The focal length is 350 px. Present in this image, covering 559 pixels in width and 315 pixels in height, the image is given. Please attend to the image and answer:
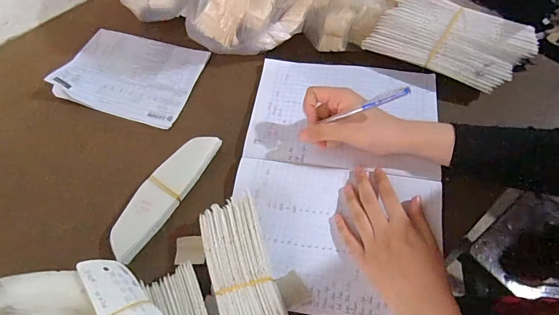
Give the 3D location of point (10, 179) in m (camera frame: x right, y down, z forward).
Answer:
(-0.368, 0.030, 0.480)

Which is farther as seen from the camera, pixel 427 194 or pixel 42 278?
pixel 427 194

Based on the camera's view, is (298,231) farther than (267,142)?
No

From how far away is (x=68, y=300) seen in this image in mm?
318

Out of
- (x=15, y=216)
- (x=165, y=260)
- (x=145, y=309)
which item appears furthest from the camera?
(x=15, y=216)

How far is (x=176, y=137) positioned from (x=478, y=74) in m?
0.418

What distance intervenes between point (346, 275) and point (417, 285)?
0.254ft

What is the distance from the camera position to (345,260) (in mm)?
398

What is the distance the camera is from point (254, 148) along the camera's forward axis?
18.12 inches

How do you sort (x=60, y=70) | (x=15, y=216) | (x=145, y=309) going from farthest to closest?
(x=60, y=70)
(x=15, y=216)
(x=145, y=309)

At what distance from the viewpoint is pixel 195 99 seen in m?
0.516

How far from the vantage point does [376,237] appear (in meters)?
0.382

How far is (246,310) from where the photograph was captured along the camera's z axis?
0.331 metres

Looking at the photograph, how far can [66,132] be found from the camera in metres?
0.504

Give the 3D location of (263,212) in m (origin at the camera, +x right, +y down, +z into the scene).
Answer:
(-0.019, 0.066, 0.424)

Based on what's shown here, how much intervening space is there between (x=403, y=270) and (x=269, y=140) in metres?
0.224

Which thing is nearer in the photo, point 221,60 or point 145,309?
point 145,309

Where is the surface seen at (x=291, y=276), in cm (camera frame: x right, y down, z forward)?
(1.4, 13.3, 39.1)

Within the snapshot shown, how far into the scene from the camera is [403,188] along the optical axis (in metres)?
0.432

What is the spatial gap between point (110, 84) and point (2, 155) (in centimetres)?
17.6

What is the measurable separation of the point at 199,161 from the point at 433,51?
345 millimetres

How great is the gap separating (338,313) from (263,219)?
0.131 m

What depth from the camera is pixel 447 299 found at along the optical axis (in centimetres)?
33.2
